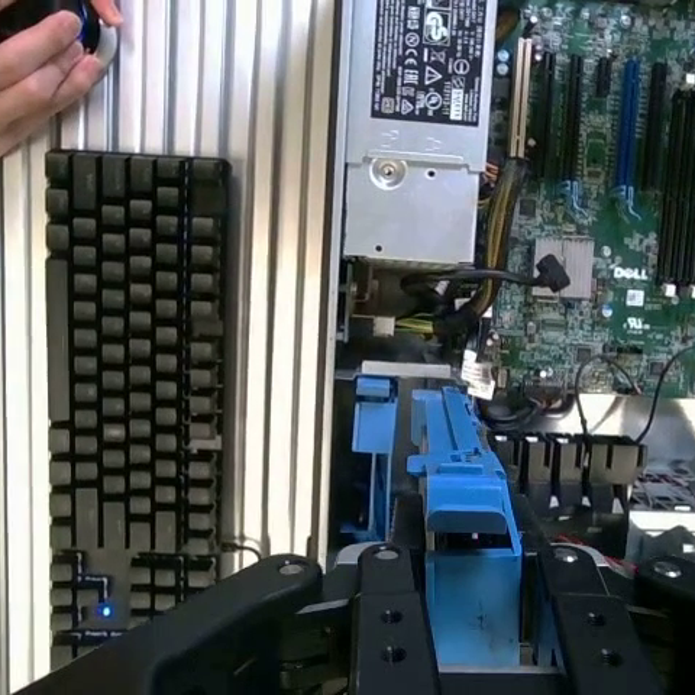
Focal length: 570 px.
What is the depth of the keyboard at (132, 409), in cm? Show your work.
Actual size ≈ 12.1 cm
Edges: (49, 409), (222, 409)
Size in pixels = 222 - 49 = 173 px
Distance = focal length * actual size / size in pixels = 570 * 12.1 / 173 = 39.9 cm
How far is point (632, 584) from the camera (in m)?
0.106
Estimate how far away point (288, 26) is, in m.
0.415
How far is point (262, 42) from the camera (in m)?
0.415
